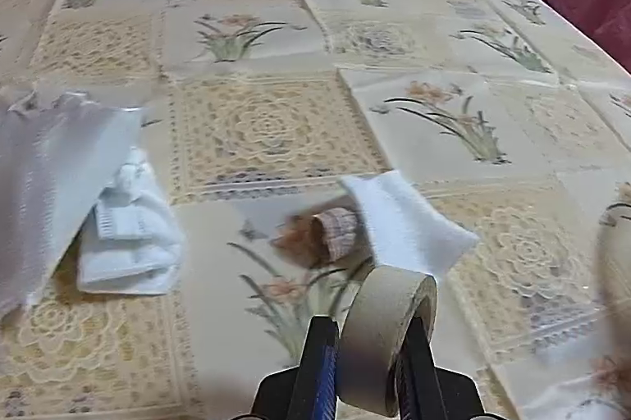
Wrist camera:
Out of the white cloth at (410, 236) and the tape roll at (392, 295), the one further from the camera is the white cloth.
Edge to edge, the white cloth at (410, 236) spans 5.9 cm.
